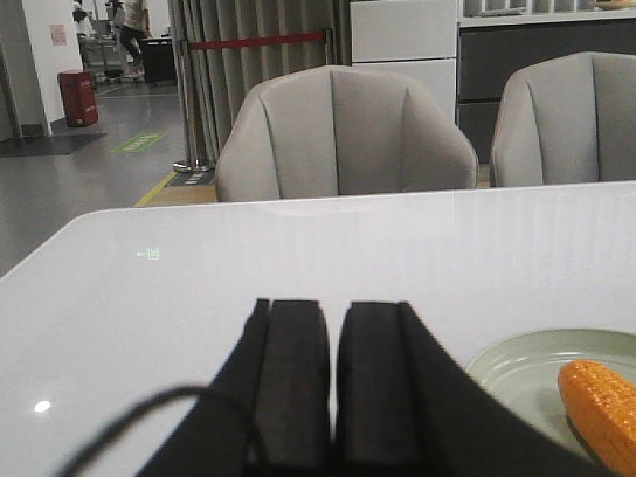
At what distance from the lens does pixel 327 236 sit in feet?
2.435

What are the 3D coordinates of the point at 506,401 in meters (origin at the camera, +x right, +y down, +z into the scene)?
(0.128, 0.110, 0.394)

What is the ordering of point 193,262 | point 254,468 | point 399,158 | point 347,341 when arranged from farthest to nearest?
point 399,158 → point 193,262 → point 347,341 → point 254,468

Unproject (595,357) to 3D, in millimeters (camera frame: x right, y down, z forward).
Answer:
(209, 89, 434)

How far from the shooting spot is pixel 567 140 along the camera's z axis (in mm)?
1146

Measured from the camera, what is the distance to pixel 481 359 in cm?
41.2

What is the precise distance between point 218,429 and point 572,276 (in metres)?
0.579

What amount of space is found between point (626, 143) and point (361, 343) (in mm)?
1224

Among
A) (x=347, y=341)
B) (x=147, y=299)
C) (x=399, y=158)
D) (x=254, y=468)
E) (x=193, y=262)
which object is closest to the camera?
(x=254, y=468)

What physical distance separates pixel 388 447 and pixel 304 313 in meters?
0.033

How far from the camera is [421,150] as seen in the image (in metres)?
1.098

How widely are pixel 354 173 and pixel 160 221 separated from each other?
460 millimetres

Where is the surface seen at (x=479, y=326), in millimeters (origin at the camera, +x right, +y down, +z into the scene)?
(143, 78, 509)

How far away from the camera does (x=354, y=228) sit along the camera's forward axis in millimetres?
762

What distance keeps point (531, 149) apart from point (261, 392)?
44.77 inches

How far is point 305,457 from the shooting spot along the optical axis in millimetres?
74

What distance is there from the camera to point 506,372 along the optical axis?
1.367ft

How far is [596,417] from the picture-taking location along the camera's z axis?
335 mm

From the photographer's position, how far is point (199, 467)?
2.72 inches

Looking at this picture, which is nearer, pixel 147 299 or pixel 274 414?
pixel 274 414

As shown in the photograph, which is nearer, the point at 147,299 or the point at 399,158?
the point at 147,299

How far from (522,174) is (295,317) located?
1.081 m

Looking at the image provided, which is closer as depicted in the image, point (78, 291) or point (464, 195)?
point (78, 291)
